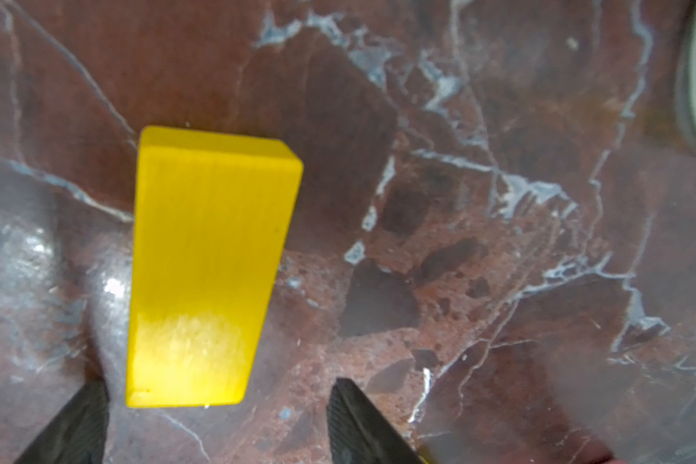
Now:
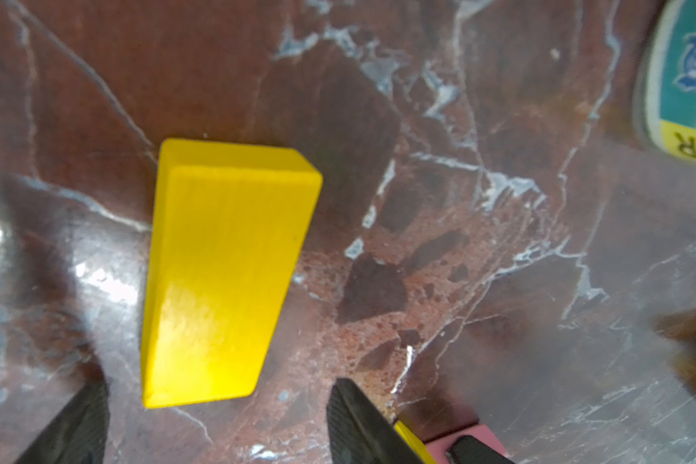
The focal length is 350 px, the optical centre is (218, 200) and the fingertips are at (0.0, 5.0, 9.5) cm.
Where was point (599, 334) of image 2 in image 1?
[661, 373]
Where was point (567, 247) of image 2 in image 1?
[609, 266]
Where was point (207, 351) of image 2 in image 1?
[189, 347]
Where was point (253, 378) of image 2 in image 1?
[241, 382]
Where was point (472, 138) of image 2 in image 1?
[482, 136]
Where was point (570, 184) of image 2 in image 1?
[606, 192]
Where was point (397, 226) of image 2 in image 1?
[402, 230]
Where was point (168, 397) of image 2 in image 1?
[150, 397]
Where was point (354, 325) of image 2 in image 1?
[360, 339]
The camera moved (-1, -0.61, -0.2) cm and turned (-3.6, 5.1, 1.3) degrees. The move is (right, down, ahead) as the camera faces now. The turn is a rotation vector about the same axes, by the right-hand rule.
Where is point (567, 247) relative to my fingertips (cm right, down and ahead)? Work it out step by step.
Same point in image 1: (609, 266)
Lens distortion: small
Without the rotation = (609, 266) rotated by (3.6, -5.1, -1.3) degrees = (543, 231)
Parallax in x = 543 - 567 = -24 px
Pixels from centre = 543 - 218 = 325 px
Depth = (focal length * move right - pixels from centre * move ahead) / parallax = (350 * (-1) - 325 * (-0.2)) / (-24) = (-350 - (-65)) / (-24) = -285 / (-24) = 11.9 cm
Right of the camera = (x - centre x) * depth / focal length = (567 - 218) * 11.9 / 350 = 11.9 cm
Down from the camera = (y - centre y) * depth / focal length = (247 - 200) * 11.9 / 350 = 1.6 cm
Offset = (right, down, depth) - fingertips = (11.9, 1.6, 11.9) - (0.0, 5.0, 9.5) = (11.9, -3.4, 2.4) cm
Between the fingers? no
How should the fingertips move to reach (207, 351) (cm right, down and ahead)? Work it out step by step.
Same point in image 1: (189, 347)
Lens distortion: small
Without the rotation = (189, 347) rotated by (3.6, -5.1, -1.3) degrees = (161, 324)
Parallax in x = 161 - 207 = -46 px
Pixels from centre = 161 - 218 = -57 px
Depth = (focal length * move right - pixels from centre * move ahead) / parallax = (350 * (-1) - (-57) * (-0.2)) / (-46) = (-350 - 11.4) / (-46) = -361.4 / (-46) = 7.9 cm
Right of the camera ≈ -0.2 cm
Down from the camera ≈ 3.2 cm
Offset = (right, down, depth) - fingertips = (-0.2, 3.2, 7.9) - (0.0, 5.0, 9.5) = (-0.2, -1.8, -1.6) cm
Between the fingers? no
